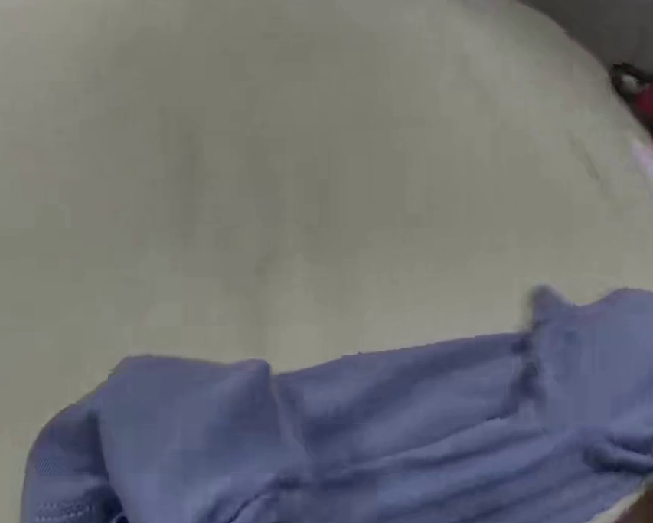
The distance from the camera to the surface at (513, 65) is 737 mm.
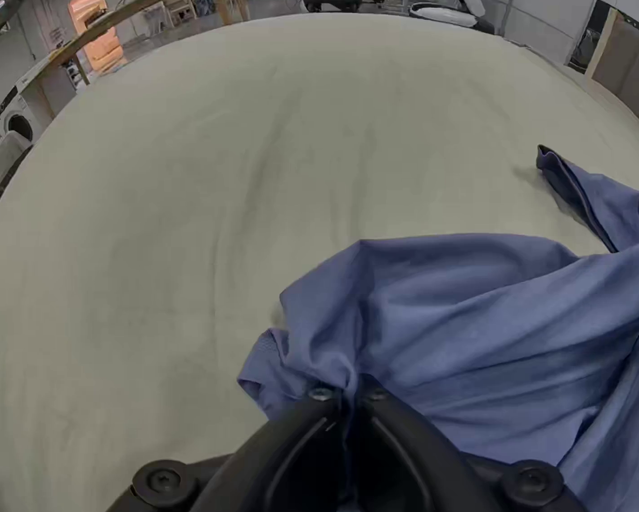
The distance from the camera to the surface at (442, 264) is 116 mm.
